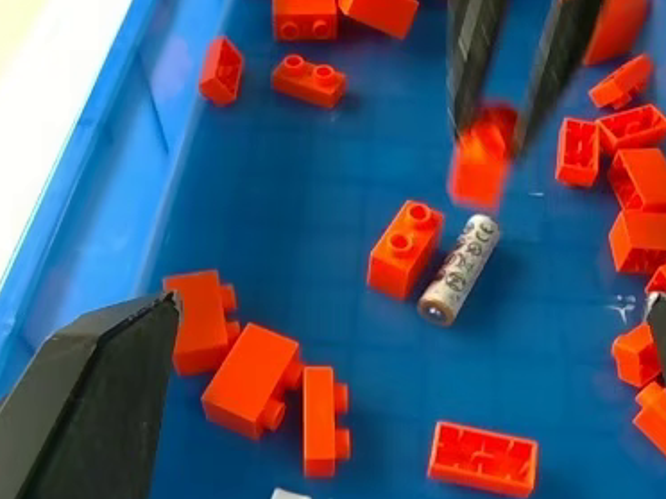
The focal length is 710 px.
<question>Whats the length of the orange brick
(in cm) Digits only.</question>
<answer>3.5</answer>
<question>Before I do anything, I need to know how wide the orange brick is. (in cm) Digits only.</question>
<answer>1.9</answer>
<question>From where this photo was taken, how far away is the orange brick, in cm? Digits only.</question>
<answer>24.1</answer>
